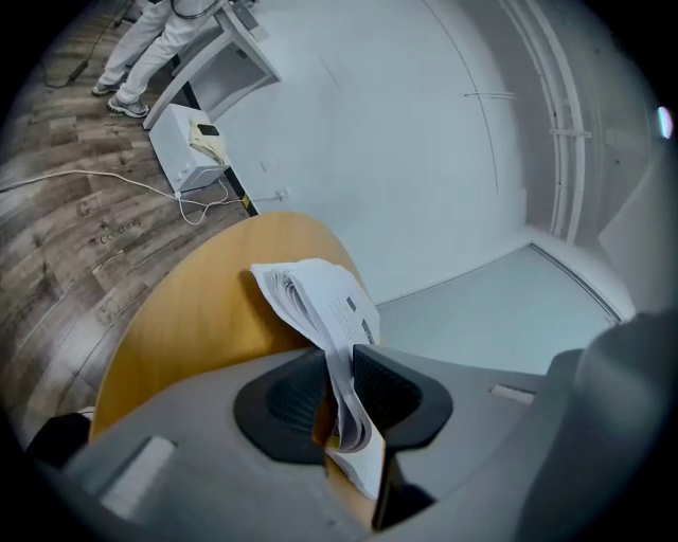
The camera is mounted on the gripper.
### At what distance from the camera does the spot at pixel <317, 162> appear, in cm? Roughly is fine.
About 102 cm

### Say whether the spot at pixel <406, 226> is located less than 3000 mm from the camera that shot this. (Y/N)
Y

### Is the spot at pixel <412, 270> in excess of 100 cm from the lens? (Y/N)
Y

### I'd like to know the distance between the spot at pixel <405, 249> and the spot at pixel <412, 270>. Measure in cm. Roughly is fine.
About 24 cm

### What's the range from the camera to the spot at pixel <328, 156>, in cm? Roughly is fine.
About 99 cm

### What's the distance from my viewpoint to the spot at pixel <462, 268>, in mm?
About 1185 mm

